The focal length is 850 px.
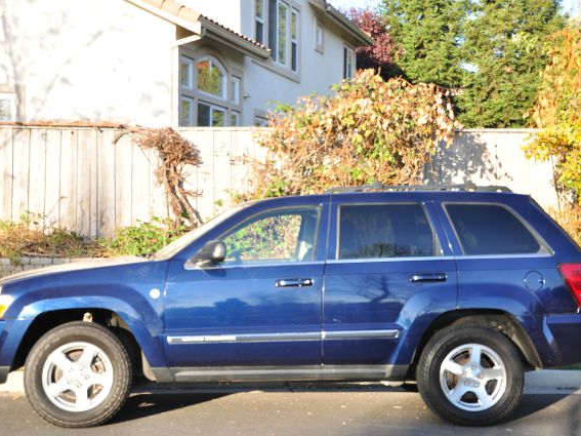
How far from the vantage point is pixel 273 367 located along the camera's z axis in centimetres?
645

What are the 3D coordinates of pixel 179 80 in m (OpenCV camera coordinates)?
(-2.19, -2.72, 16.87)

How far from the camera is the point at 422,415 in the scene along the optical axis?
6876 millimetres

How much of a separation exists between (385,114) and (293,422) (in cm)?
718

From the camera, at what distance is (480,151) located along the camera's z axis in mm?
13837

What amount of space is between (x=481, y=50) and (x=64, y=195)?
24.6m

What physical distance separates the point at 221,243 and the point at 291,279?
59 centimetres

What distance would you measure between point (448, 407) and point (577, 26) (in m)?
8.35

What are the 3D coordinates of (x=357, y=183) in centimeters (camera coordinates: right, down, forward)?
(103, -54, 1319)

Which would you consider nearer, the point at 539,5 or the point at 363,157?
the point at 363,157

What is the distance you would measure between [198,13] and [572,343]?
11.5 m

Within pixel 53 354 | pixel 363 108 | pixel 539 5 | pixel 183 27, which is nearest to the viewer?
pixel 53 354

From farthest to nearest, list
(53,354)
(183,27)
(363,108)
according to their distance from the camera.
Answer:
1. (183,27)
2. (363,108)
3. (53,354)

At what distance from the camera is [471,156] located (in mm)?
13820

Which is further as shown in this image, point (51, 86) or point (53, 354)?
point (51, 86)

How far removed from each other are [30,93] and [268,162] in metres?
5.89

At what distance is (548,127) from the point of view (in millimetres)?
12663

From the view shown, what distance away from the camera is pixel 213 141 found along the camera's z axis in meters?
14.0

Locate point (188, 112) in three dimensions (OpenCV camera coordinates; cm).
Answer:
(-212, -218, 1761)

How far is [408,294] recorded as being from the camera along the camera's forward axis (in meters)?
6.44

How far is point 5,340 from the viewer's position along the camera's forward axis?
6362 millimetres

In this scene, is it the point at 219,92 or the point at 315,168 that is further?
the point at 219,92

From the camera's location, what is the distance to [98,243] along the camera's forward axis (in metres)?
13.9
